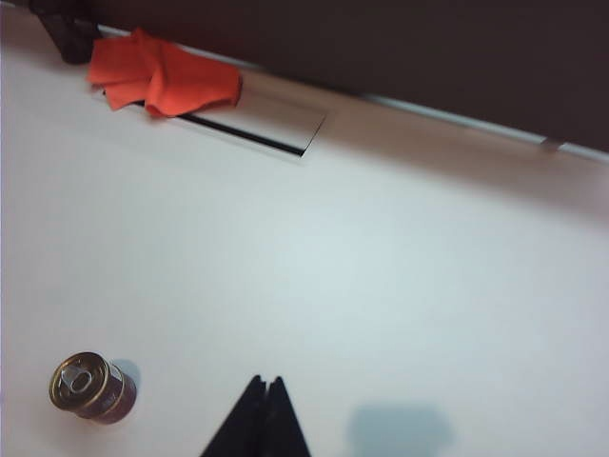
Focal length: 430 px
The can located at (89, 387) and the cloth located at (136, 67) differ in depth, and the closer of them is the can.
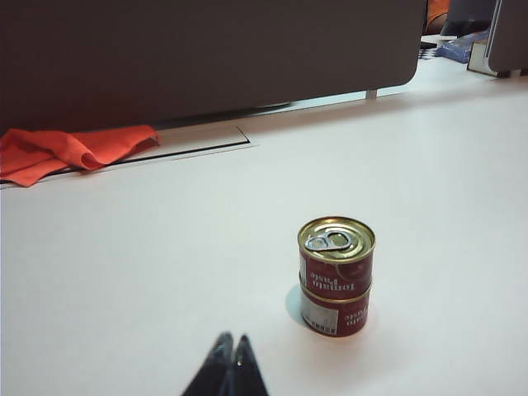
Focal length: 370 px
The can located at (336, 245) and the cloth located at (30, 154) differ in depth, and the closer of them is the can.
